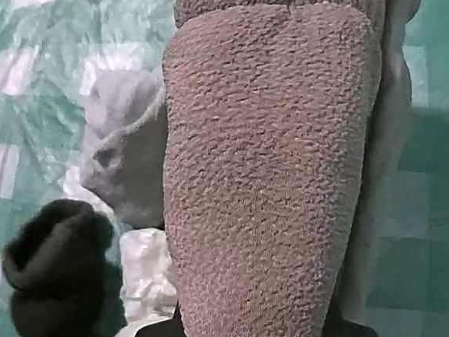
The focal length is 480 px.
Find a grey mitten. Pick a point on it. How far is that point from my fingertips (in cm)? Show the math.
Where the fingertips would meet: pixel (260, 299), depth ≈ 12.9 cm
Grey mitten: pixel (127, 124), depth ≈ 18.2 cm
Forward = object depth - fingertip depth = 18.2 - 12.9 = 5.3 cm
Right of the fingertips ≈ -5.1 cm
Down from the fingertips ≈ -5.3 cm
Straight-line distance = √(forward² + right² + down²) = √(5.3² + (-5.1)² + (-5.3)²) = 9.1 cm
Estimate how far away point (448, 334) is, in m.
0.181
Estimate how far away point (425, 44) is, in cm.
21.1
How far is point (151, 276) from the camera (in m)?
0.176
